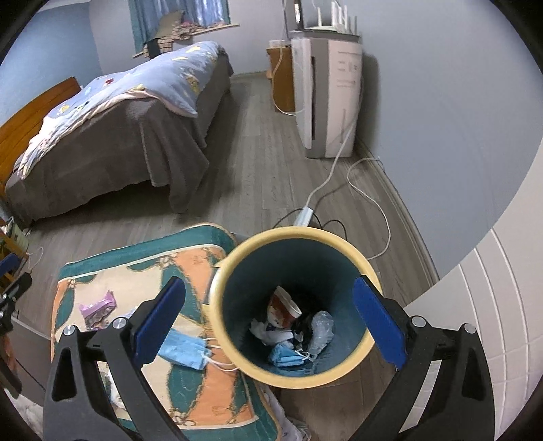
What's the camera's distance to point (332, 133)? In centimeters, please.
84.3
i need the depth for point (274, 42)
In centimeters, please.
99.6
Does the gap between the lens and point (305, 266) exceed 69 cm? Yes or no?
no
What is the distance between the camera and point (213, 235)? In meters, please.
0.412
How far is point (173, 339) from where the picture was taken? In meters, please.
0.244
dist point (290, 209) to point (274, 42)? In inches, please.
45.7
